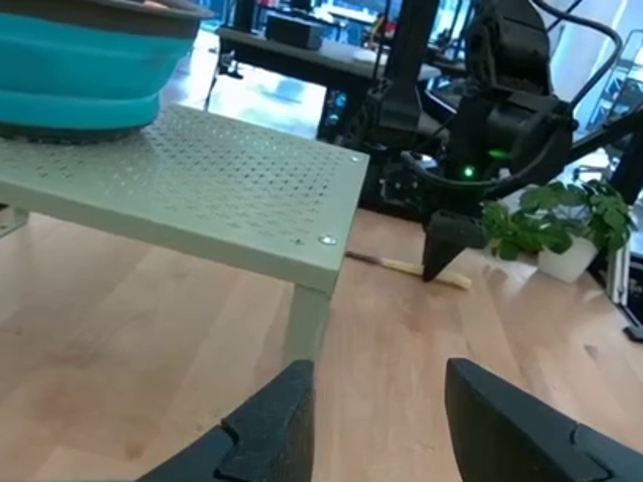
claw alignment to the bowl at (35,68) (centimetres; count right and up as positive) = (-16, 7)
